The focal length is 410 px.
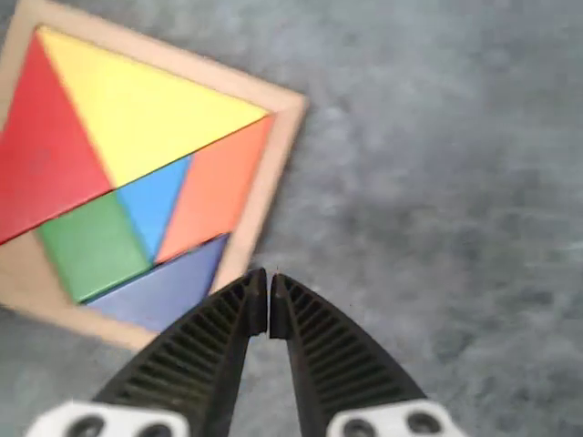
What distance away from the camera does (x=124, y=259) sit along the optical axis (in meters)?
0.169

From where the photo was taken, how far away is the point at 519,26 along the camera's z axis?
0.577 ft

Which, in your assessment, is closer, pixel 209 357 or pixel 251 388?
pixel 209 357

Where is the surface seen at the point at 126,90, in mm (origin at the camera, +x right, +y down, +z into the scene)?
(-69, -51, 164)

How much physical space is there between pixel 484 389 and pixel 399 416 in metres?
0.135

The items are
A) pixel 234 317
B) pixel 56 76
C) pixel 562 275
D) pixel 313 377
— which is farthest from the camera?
pixel 562 275

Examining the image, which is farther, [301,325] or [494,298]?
[494,298]

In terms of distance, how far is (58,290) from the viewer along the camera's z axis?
173mm

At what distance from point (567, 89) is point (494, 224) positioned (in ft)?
0.216

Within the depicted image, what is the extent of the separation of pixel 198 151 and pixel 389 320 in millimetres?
110

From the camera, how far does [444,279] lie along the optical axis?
0.600 ft

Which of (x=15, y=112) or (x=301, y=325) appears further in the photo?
(x=15, y=112)

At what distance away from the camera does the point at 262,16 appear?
6.80 inches

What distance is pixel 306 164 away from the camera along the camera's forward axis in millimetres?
177

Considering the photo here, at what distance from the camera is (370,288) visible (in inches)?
7.17

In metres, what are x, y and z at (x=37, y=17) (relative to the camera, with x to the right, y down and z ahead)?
(-0.104, -0.080, 0.162)

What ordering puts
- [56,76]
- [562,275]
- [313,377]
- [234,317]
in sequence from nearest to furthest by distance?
1. [313,377]
2. [234,317]
3. [56,76]
4. [562,275]

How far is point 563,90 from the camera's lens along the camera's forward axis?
178 millimetres

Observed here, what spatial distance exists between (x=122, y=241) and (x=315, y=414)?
12.1cm

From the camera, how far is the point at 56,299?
0.566 ft

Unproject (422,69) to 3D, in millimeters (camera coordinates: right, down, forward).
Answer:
(52, -64, 176)

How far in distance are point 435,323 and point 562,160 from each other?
9.0cm
